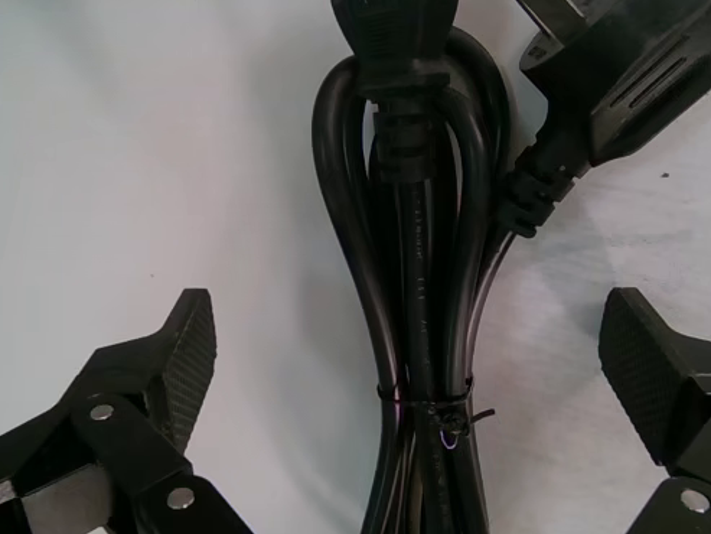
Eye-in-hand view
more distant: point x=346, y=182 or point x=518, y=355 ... point x=518, y=355
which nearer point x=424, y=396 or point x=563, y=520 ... point x=424, y=396
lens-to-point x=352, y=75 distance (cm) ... 13
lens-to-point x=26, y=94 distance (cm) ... 20
